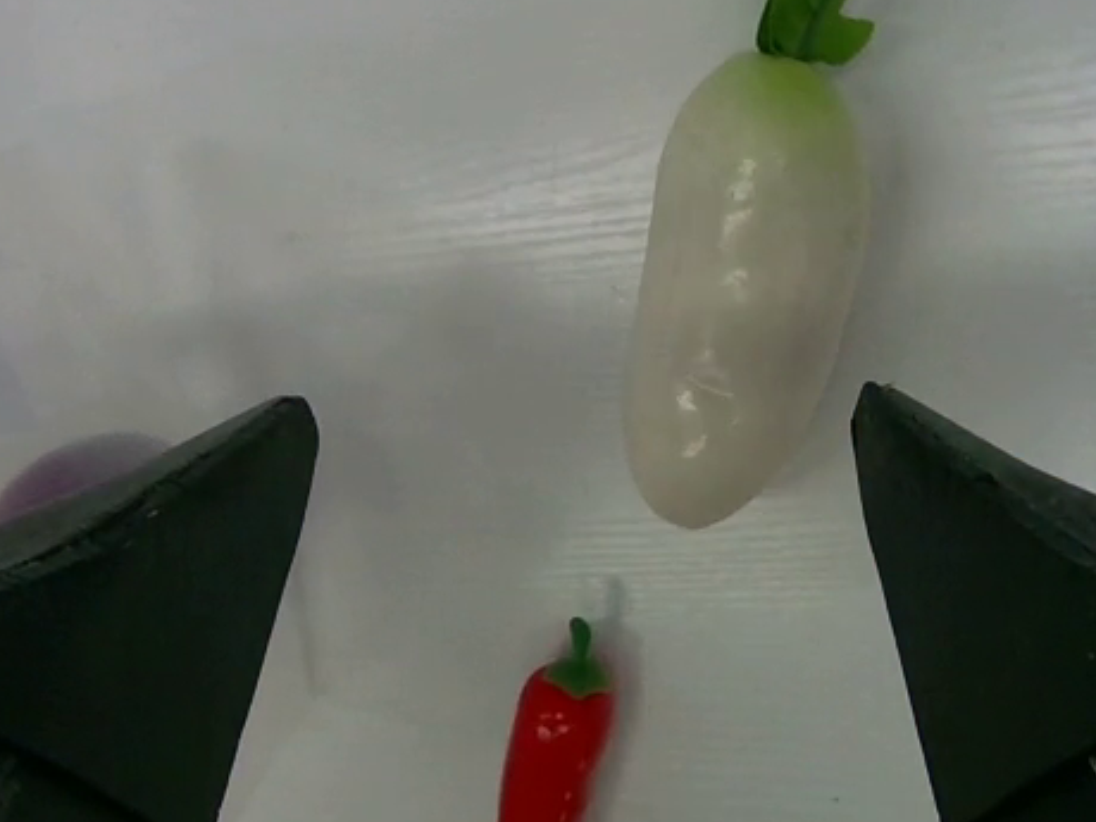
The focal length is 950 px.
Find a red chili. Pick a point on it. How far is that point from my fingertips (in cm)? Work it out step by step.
Where the fingertips would meet: pixel (581, 414), depth ~ 14.9 cm
Red chili: pixel (565, 713), depth ~ 29.5 cm
Ahead = object depth - fingertip depth = 29.5 - 14.9 = 14.6 cm
Right of the fingertips ~ -1.0 cm
Down from the fingertips ~ 11.3 cm
Distance = sqrt(ahead**2 + right**2 + down**2) = sqrt(14.6**2 + (-1.0)**2 + 11.3**2) = 18.5 cm
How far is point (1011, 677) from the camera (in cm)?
9.2
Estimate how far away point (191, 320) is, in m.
0.364
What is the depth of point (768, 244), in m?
0.234
